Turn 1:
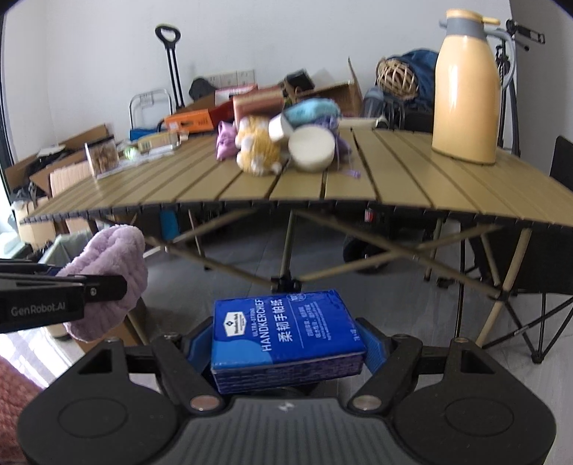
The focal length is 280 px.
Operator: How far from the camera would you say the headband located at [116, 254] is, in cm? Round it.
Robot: 18
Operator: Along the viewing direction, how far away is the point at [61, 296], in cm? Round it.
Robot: 10
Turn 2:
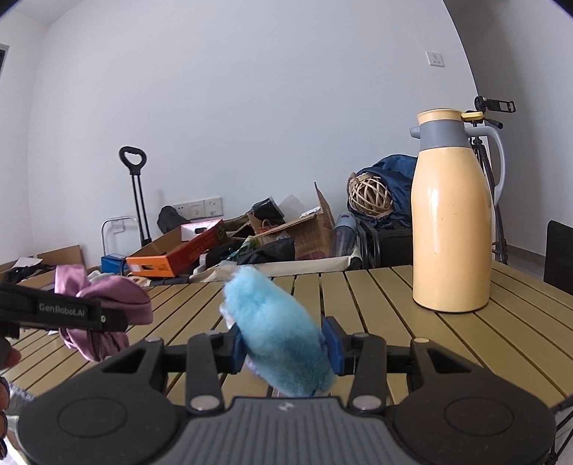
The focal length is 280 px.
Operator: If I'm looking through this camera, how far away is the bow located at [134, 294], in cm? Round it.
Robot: 20
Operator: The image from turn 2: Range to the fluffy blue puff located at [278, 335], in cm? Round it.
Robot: 11
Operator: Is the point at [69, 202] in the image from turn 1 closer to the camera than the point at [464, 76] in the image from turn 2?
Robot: yes
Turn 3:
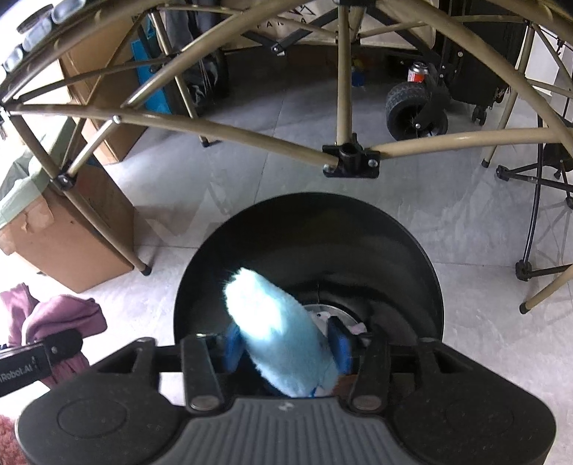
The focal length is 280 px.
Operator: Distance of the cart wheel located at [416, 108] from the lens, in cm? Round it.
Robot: 60
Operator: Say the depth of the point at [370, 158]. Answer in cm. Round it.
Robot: 22
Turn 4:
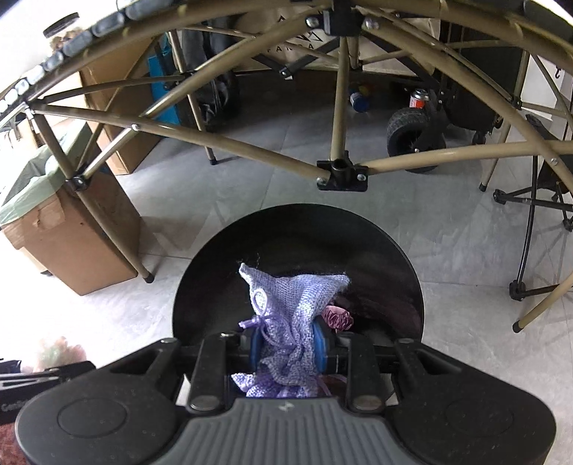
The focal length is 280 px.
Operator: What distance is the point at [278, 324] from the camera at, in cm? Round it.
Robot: 13
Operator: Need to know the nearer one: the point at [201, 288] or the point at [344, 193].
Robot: point at [201, 288]
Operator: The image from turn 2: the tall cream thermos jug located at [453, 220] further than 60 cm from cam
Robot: no
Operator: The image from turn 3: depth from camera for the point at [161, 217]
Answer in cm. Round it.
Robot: 65
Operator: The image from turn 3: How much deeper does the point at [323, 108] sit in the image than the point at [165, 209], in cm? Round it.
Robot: 16
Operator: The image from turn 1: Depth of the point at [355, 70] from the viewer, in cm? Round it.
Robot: 111
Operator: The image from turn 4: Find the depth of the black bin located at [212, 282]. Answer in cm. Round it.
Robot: 28
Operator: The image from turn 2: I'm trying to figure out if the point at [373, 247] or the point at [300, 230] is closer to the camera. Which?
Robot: point at [373, 247]
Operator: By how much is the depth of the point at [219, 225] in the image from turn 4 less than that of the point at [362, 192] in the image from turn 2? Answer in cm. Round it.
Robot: 41
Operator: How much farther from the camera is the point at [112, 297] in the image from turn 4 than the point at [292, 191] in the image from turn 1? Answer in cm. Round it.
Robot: 26
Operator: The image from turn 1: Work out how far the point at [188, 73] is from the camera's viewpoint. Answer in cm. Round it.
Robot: 122
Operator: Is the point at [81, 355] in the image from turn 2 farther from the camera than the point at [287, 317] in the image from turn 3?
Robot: yes
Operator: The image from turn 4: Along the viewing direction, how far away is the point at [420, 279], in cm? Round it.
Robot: 51
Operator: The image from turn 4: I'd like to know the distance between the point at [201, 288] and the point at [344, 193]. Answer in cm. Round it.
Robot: 51
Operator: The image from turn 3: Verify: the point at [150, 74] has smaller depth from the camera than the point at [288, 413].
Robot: no
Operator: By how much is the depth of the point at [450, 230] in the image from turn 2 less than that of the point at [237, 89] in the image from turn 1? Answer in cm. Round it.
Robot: 73
